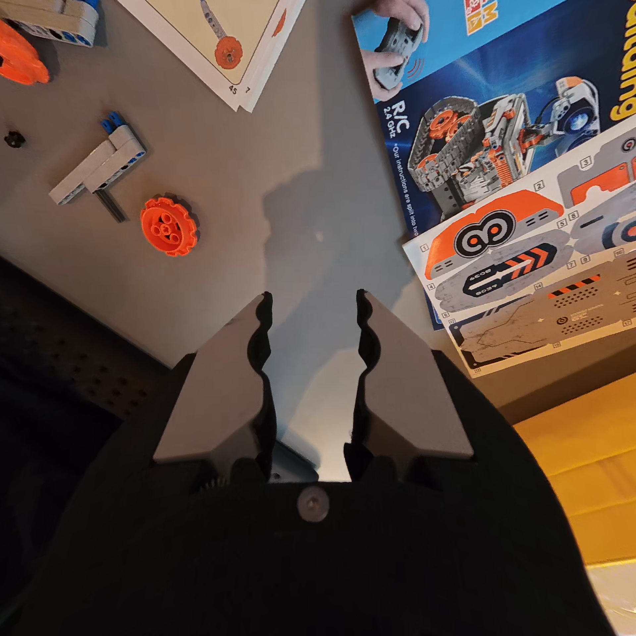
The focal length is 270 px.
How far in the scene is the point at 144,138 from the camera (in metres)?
0.170

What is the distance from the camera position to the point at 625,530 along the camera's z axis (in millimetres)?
147

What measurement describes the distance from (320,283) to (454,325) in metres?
0.105

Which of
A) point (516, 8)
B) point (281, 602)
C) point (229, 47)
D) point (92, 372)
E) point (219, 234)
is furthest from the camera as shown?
point (92, 372)

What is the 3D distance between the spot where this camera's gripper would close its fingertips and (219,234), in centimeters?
9.5

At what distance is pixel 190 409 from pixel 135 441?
13 millimetres

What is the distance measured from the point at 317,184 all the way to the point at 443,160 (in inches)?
2.88

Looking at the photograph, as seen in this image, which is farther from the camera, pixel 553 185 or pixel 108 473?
pixel 553 185

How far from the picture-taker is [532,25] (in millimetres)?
118

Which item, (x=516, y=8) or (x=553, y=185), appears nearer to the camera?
(x=516, y=8)

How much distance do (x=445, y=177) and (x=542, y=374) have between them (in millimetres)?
172

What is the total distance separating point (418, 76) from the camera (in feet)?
0.435

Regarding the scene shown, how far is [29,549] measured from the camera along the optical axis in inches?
9.01

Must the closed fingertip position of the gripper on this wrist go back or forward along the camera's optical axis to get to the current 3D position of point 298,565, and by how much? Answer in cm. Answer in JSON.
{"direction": "back", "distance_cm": 11.0}

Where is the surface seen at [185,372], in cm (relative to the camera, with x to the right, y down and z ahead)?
(-4.2, 1.7, 8.5)

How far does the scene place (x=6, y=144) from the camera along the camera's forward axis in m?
0.185

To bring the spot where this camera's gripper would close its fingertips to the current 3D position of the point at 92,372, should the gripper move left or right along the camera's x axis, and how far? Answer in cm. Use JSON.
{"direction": "left", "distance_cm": 22.2}

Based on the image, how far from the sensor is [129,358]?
258 mm

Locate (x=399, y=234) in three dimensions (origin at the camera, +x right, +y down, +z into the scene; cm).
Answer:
(5.4, -5.5, 17.6)

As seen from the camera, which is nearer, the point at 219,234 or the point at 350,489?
the point at 350,489

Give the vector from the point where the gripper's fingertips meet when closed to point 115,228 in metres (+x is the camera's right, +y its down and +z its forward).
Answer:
(-0.154, -0.056, 0.052)

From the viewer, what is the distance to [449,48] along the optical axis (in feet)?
0.412

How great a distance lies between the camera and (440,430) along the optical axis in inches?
2.65

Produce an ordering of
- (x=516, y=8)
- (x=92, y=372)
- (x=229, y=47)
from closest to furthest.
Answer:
(x=516, y=8) → (x=229, y=47) → (x=92, y=372)

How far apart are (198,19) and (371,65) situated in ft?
0.302

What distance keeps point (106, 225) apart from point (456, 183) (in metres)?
0.248

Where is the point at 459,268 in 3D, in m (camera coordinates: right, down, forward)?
(0.094, -0.033, 0.177)
